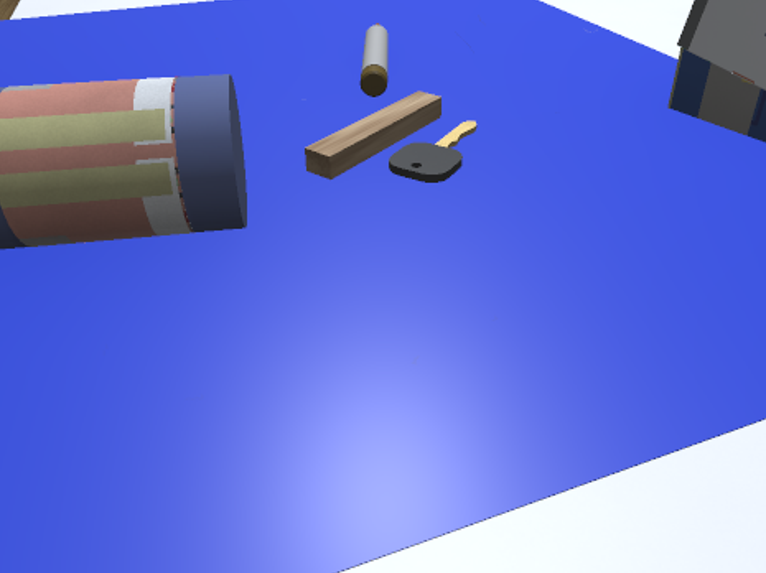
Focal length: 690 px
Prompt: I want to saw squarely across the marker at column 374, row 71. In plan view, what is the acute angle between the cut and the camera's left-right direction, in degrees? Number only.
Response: 1

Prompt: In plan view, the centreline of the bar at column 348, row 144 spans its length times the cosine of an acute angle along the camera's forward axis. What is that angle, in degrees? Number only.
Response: 38

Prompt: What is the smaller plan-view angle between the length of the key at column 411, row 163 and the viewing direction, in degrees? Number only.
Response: 32

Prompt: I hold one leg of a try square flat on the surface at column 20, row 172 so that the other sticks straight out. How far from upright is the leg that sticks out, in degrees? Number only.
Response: 68

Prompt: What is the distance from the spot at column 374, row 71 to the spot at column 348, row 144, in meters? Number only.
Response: 0.071

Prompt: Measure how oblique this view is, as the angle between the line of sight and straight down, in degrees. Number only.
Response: 54

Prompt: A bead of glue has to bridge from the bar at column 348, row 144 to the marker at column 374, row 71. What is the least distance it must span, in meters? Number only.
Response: 0.022

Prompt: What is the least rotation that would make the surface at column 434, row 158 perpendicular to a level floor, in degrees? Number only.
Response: 90

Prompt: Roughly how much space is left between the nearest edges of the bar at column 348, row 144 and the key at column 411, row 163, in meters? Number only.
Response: 0.008

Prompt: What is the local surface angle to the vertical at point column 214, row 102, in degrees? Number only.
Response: 62

